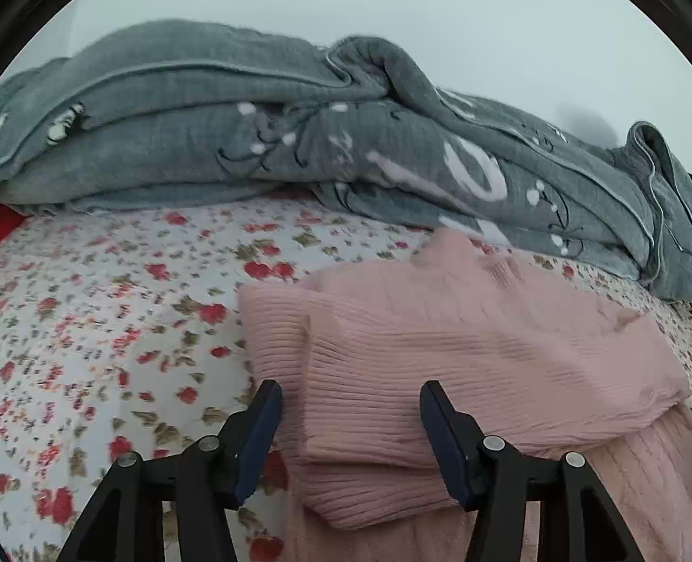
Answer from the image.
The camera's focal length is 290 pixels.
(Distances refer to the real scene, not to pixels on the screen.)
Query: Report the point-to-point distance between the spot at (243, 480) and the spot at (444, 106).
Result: about 40.1 cm
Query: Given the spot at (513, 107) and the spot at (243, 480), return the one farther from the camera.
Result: the spot at (513, 107)
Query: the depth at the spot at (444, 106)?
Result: about 31.0 cm
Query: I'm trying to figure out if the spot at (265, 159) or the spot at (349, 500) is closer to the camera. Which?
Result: the spot at (349, 500)
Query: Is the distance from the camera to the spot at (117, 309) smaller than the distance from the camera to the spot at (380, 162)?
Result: yes
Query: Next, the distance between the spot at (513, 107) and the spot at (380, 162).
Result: about 48.6 cm
